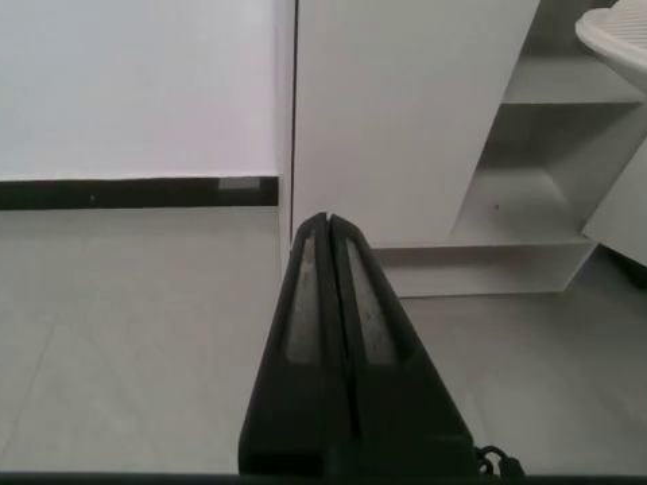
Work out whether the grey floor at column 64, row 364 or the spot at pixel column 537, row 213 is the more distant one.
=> The spot at pixel column 537, row 213 is further.
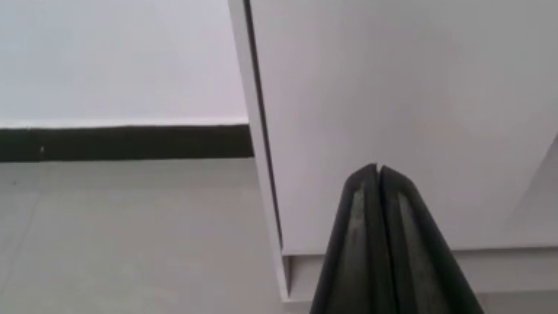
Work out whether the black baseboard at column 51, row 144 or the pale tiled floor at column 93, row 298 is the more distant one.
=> The black baseboard is further.
